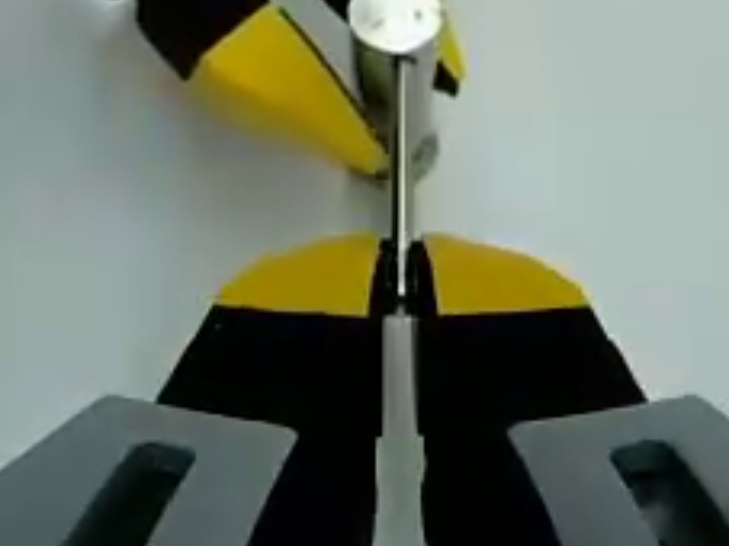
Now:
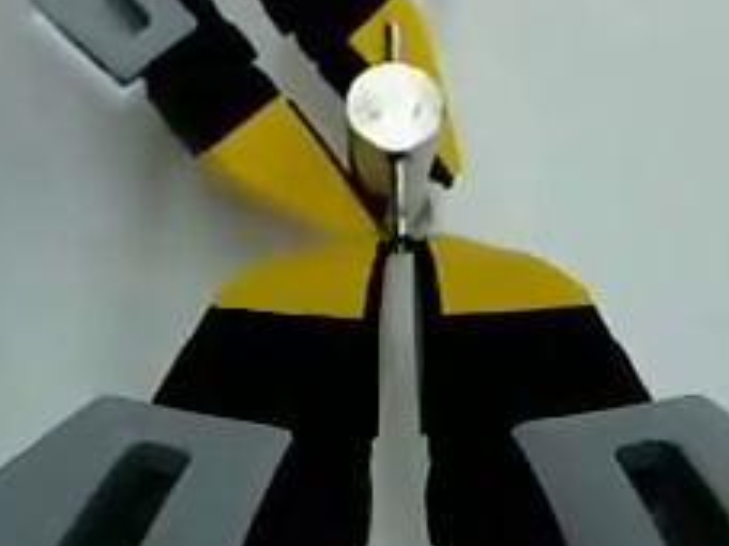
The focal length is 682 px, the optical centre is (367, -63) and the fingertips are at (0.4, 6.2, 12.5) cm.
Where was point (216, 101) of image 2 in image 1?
[206, 9]
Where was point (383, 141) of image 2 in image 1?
[386, 44]
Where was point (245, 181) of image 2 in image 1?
[237, 85]
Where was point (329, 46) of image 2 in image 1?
out of view
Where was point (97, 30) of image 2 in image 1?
out of view
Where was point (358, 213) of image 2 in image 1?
[357, 127]
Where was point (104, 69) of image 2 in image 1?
out of view
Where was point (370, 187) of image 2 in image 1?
[372, 87]
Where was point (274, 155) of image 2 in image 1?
[269, 61]
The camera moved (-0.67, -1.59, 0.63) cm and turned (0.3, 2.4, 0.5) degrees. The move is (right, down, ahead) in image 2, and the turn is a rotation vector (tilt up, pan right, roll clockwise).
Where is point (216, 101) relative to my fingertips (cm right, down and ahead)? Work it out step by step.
In image 1: (206, 9)
Lens distortion: small
Corrected for the turn = (206, 9) rotated by (-0.3, -2.4, -0.5) degrees = (176, 15)
Parallax in y = 15 - 101 = -86 px
Pixels from centre = 15 - (-63) = 78 px
Depth = (focal length × move down - pixels from centre × move ahead) / parallax = (682 × (-1.59) - 78 × 0.63) / (-86) = (-1084.38 - 49.14) / (-86) = -1133.52 / (-86) = 13.2 cm
Right of the camera ≈ -3.0 cm
Down from the camera ≈ 3.3 cm
Offset = (right, down, depth) - fingertips = (-3.0, 3.3, 13.2) - (0.4, 6.2, 12.5) = (-3.4, -2.9, 0.7) cm
Between the fingers? no
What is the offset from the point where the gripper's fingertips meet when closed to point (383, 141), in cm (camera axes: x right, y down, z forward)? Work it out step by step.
In image 1: (386, 44)
Lens distortion: small
Corrected for the turn = (386, 44) rotated by (-0.3, -2.4, -0.5) degrees = (358, 48)
Parallax in y = 48 - 141 = -93 px
Pixels from centre = 48 - (-63) = 111 px
Depth = (focal length × move down - pixels from centre × move ahead) / parallax = (682 × (-1.59) - 111 × 0.63) / (-93) = (-1084.38 - 69.93) / (-93) = -1154.31 / (-93) = 12.4 cm
Right of the camera = (x - centre x) × depth / focal length = (383 - 367) × 12.4 / 682 = 0.3 cm
Down from the camera = (y - centre y) × depth / focal length = (141 - (-63)) × 12.4 / 682 = 3.7 cm
Offset = (right, down, depth) - fingertips = (0.3, 3.7, 12.4) - (0.4, 6.2, 12.5) = (-0.1, -2.5, -0.1) cm
Between the fingers? no
